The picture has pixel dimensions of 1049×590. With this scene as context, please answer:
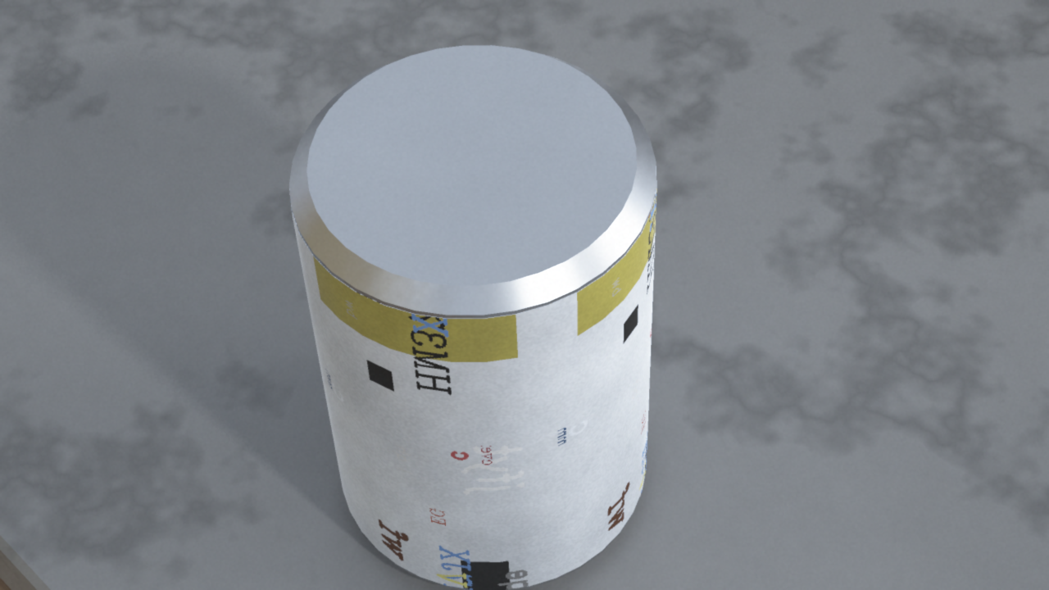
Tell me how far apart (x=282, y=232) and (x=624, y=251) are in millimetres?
171

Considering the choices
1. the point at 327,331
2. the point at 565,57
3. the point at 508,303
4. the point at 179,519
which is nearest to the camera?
the point at 508,303

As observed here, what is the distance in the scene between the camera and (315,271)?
375 mm

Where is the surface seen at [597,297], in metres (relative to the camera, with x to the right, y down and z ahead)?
(0.014, 0.000, 0.370)

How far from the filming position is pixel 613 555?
449mm

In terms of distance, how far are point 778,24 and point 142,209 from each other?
19.3cm

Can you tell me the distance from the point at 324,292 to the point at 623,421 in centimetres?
7.6

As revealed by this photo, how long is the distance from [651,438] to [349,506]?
0.251 feet

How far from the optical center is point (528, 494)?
0.41m

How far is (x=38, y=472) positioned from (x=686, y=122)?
202 mm

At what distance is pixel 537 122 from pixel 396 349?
55mm

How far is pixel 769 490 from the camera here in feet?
1.51

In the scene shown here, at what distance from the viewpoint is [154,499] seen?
0.46m

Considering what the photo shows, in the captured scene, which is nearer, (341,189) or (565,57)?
(341,189)

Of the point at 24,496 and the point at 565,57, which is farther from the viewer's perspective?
the point at 565,57

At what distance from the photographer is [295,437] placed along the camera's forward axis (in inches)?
18.62

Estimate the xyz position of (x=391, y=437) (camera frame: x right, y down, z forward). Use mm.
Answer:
(-28, 30, 400)

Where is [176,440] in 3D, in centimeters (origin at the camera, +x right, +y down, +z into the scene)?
(-8.7, 3.6, 47.3)

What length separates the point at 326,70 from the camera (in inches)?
21.87

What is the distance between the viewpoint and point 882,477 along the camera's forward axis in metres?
0.46

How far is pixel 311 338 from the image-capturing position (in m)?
0.49

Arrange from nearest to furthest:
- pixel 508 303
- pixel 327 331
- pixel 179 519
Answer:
1. pixel 508 303
2. pixel 327 331
3. pixel 179 519

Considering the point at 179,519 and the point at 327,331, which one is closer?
the point at 327,331
